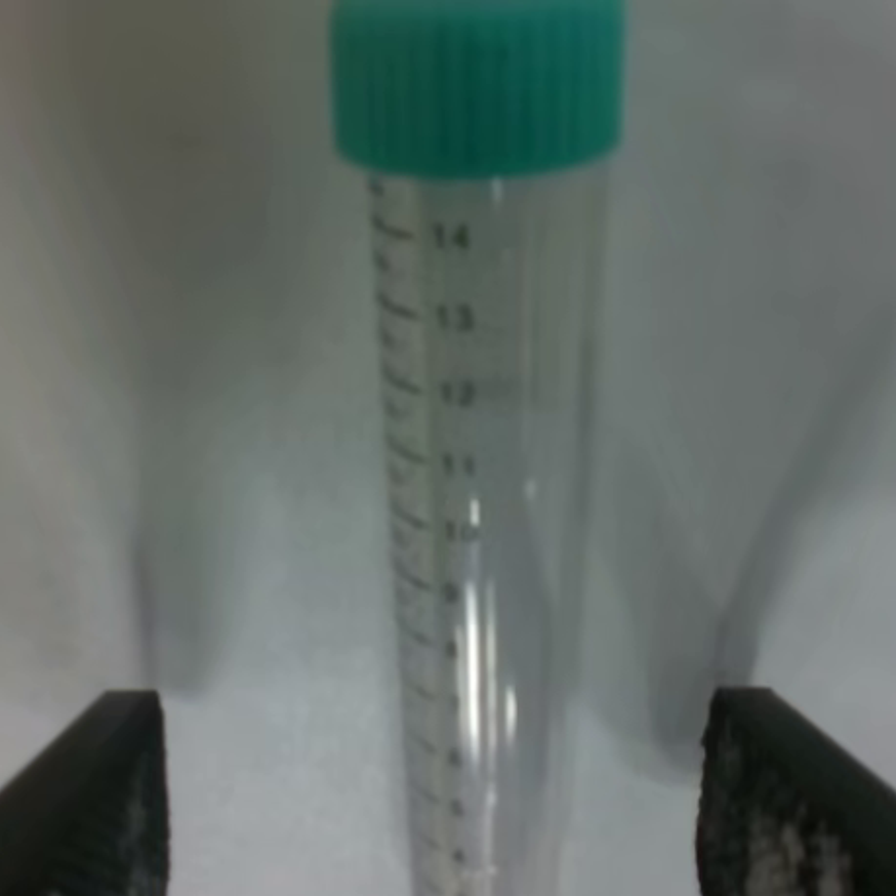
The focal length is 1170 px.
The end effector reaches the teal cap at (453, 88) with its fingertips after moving 0 centimeters right, 7 centimeters up and 1 centimeter back.
